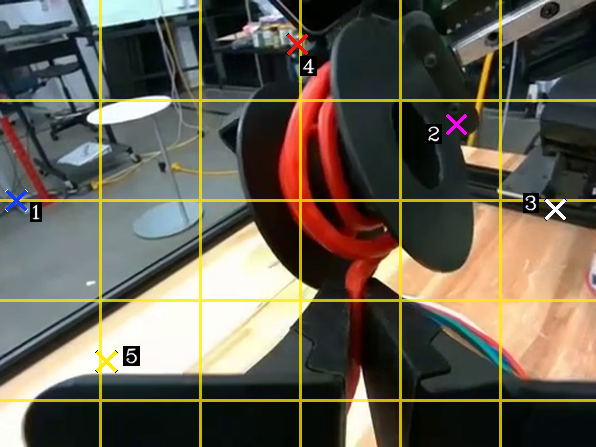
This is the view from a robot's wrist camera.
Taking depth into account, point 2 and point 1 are 343.4 cm apart.
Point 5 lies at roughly 40.4 cm from the camera.
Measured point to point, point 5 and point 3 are 54.9 cm apart.
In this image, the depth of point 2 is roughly 17.6 cm.
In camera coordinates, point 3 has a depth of 49.9 cm.
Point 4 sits 220.2 cm from the camera.
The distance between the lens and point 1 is 290.0 cm.
